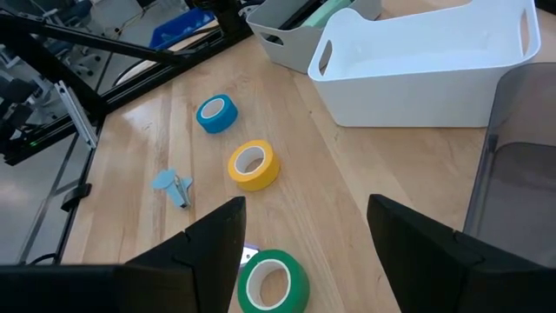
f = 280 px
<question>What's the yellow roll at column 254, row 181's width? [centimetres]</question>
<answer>Around 5.8 cm</answer>
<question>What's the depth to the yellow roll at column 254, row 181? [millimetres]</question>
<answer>Around 329 mm</answer>
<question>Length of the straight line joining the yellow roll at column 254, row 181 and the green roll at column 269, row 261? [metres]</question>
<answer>Around 0.100 m</answer>
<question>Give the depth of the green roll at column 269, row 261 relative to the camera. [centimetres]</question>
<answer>Around 25.8 cm</answer>
